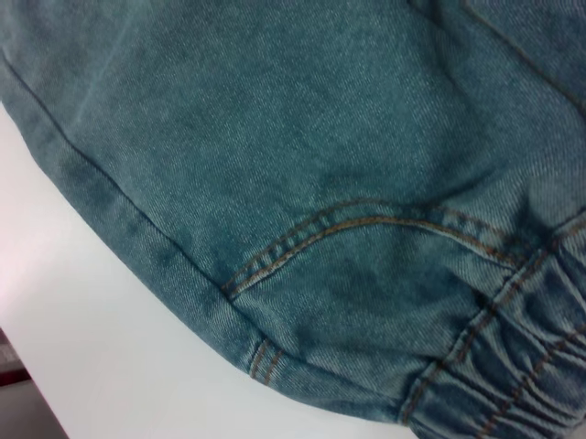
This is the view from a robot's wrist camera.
How distant is the surface at (461, 328) from the surface at (278, 413)? In cm, please. 8.6
What distance separates the surface at (565, 421) from the camera? In cm, please. 18.2
For the surface at (542, 326) and the surface at (278, 413), which is farther from the camera? surface at (278, 413)
Check if the surface at (420, 49) is closer to camera than the surface at (67, 160). Reply YES or NO. YES.
Find the distance between the surface at (461, 328) and the camera. In cm, please. 19.3
the depth at the surface at (148, 88)? In cm, please. 24.9
